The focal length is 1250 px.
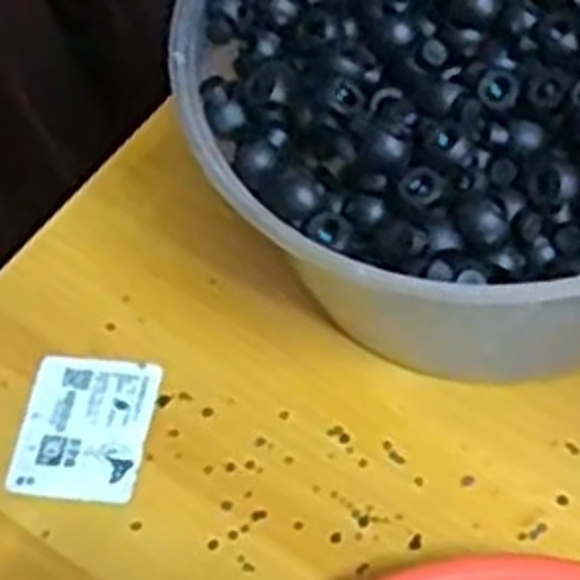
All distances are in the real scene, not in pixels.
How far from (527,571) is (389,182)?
0.456 feet

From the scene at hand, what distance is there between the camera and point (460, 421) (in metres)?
0.462

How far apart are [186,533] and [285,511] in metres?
0.037

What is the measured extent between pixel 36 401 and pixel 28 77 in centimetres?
29.5

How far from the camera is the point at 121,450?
479 mm

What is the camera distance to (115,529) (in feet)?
1.518

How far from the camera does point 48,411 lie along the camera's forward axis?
49.2cm

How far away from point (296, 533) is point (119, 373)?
0.327ft

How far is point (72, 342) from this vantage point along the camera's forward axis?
0.507 m

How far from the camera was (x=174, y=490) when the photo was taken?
46.7cm

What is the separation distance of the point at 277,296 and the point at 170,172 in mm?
79

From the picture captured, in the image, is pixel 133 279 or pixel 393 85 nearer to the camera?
pixel 393 85

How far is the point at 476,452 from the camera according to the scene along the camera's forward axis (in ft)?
1.494

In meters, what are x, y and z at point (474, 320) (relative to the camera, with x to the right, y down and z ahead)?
(0.060, 0.010, 0.408)

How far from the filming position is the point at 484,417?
1.515 feet

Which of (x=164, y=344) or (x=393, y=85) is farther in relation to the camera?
(x=164, y=344)

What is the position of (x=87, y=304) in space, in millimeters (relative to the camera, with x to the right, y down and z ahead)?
(-81, 7, 514)

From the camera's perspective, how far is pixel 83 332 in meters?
0.508

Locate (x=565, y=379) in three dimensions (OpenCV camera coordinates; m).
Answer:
(0.104, 0.034, 0.463)

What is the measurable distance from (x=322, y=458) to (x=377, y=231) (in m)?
0.093
